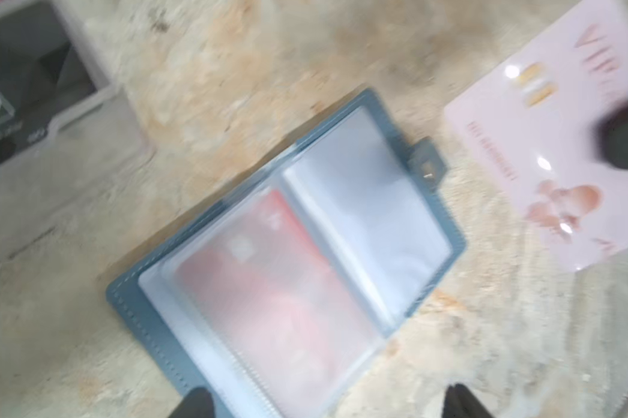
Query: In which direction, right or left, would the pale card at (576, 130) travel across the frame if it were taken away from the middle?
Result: Right
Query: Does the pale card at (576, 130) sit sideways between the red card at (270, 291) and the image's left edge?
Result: No
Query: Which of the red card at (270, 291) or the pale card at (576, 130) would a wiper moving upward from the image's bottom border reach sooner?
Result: The red card
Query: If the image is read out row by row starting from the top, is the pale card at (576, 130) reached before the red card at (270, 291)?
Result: Yes
